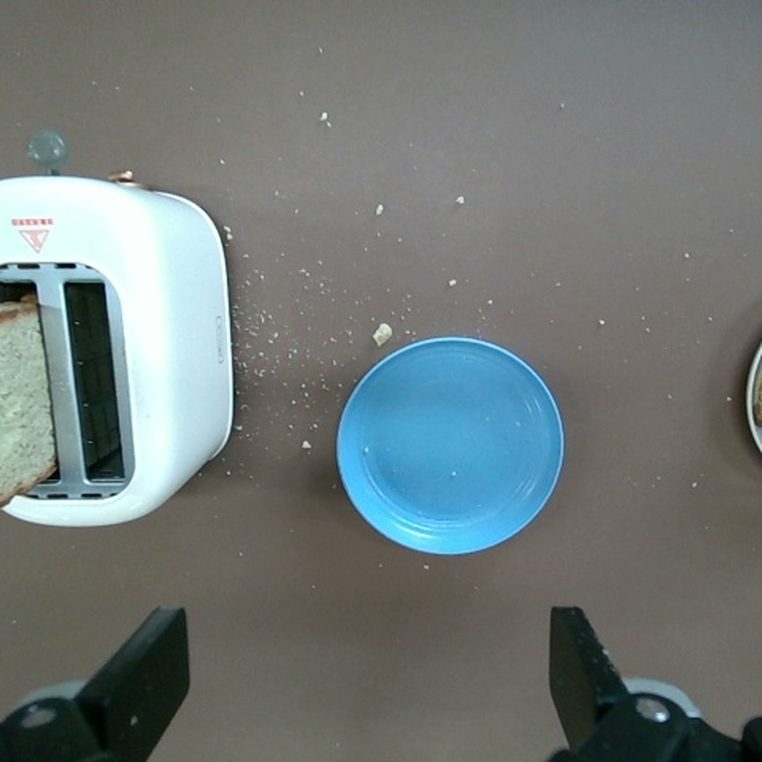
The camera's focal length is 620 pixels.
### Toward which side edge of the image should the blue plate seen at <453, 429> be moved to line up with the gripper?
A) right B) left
B

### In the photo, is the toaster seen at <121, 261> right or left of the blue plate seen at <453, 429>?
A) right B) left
B

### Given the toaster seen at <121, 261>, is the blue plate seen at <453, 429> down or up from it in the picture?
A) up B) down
B

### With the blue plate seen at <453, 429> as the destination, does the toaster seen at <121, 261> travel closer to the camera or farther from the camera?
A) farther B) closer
A

